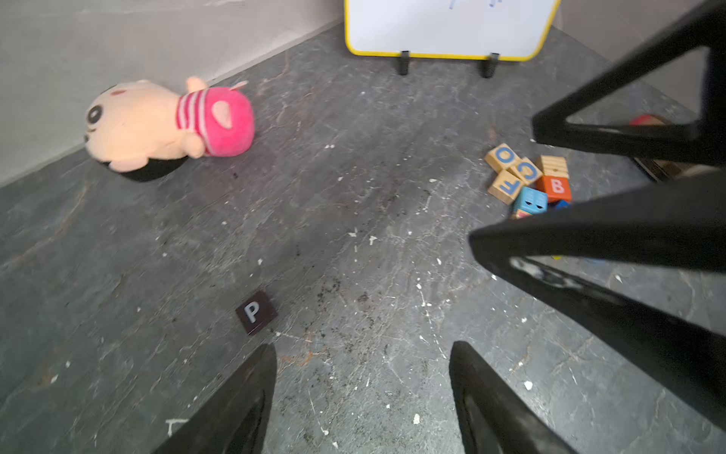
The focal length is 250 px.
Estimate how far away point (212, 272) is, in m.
0.290
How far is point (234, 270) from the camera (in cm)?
29.1
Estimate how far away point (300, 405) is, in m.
0.239
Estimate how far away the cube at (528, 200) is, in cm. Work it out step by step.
Actual size ≈ 3.4 cm
Edges: (517, 197), (546, 205)
Size in pixels = √((546 − 517)² + (205 − 197)²) = 30 px
Distance = focal length × actual size / size in pixels = 250 × 3.4 / 30 = 28.3 cm
